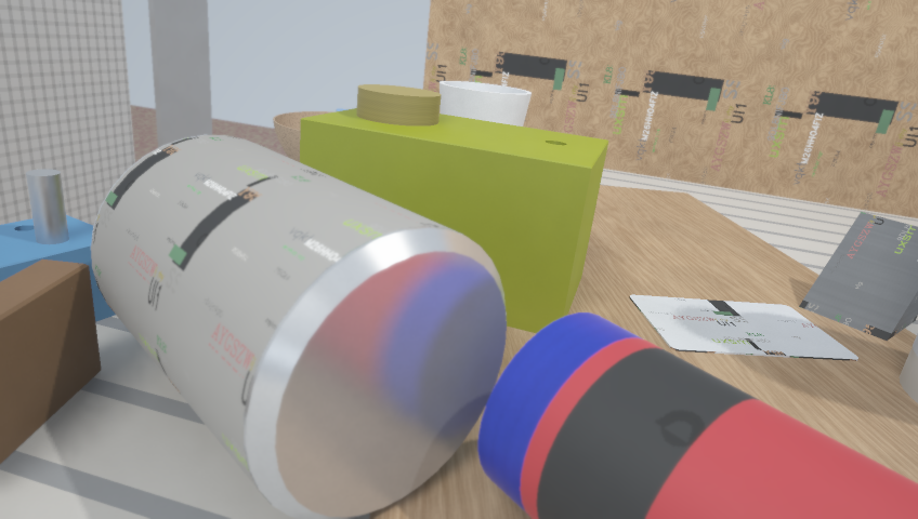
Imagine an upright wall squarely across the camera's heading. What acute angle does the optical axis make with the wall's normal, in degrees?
21
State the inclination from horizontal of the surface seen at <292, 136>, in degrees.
77
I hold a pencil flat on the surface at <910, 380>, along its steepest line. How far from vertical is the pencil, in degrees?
0
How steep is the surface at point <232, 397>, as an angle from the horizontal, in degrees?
80
